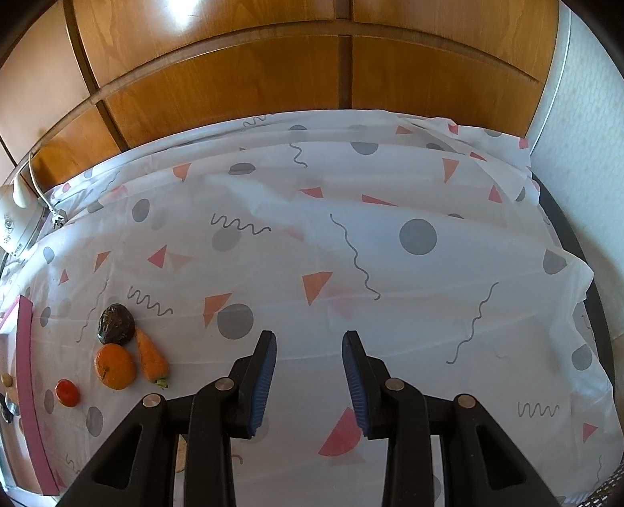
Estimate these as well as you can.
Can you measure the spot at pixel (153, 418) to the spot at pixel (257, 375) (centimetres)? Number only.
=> 4.1
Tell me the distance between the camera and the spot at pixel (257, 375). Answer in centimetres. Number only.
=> 7.9
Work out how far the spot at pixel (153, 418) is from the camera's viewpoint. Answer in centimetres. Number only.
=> 5.1
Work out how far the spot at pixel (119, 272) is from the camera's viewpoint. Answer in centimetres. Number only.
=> 21.1
